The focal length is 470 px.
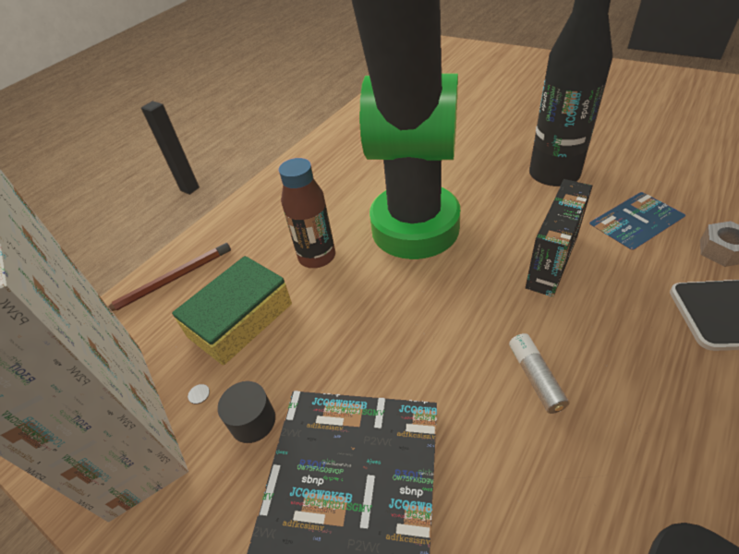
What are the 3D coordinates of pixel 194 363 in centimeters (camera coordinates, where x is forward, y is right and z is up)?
(42.8, -15.9, -7.9)

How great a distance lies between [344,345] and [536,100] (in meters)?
0.499

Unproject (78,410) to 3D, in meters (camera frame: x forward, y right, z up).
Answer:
(0.266, -0.164, -0.076)

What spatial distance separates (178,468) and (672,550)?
1.090ft

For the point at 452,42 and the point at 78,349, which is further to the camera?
the point at 452,42

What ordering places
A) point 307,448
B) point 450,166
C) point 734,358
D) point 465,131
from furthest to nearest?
point 465,131, point 450,166, point 734,358, point 307,448

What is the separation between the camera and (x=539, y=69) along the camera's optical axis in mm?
761

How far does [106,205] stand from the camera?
2.003 m

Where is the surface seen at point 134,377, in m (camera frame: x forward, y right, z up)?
(0.353, -0.177, -0.075)

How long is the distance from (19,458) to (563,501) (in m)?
0.335

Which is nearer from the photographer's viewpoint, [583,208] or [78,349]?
[78,349]

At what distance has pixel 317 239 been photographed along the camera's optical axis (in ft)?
1.544

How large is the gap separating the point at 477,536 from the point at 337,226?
34.3 cm

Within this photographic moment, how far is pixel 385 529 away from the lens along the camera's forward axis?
0.308 m

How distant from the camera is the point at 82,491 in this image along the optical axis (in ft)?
1.002

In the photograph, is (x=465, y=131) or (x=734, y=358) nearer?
(x=734, y=358)

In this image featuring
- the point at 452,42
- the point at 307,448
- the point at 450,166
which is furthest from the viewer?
the point at 452,42

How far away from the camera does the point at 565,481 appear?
32.8 centimetres

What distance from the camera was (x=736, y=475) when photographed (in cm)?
32.0

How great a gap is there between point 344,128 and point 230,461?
49.4 centimetres

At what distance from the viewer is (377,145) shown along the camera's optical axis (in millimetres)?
410

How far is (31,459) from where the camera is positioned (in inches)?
10.52

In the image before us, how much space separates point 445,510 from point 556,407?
11.2 centimetres
